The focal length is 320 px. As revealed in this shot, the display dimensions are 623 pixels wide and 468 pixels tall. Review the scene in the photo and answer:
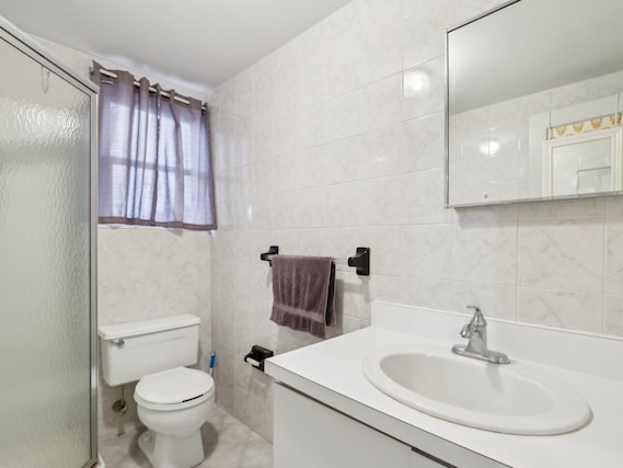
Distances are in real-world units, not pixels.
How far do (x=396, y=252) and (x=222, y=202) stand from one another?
4.63 feet

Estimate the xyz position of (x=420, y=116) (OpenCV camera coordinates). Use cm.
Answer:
(41, -44, 118)

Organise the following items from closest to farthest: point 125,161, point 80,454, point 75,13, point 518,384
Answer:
point 518,384 < point 80,454 < point 75,13 < point 125,161

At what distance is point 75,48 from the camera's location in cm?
187

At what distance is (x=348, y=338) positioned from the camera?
3.81 ft

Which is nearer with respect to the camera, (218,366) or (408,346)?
(408,346)

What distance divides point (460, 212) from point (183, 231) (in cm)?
183

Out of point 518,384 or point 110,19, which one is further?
point 110,19

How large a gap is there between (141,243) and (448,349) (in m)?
1.87

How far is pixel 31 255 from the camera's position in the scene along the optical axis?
107 centimetres

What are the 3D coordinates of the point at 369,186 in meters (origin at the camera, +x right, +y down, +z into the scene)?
(0.25, -0.20, 1.34)

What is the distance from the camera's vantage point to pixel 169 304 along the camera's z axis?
2.17m

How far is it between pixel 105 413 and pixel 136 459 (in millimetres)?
367

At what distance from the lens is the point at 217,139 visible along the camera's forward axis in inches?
89.8

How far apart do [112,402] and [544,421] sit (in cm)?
224

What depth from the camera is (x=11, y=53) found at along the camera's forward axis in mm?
998

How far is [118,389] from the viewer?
2006 mm

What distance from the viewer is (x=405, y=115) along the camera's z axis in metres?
1.23

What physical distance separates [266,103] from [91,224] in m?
1.10

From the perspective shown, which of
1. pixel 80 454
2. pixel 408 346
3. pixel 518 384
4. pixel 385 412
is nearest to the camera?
pixel 385 412

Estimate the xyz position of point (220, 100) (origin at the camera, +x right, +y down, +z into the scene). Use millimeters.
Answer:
(-630, -935, 2259)

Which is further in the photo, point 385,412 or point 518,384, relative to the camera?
point 518,384

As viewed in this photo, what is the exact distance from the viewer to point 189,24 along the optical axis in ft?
5.36
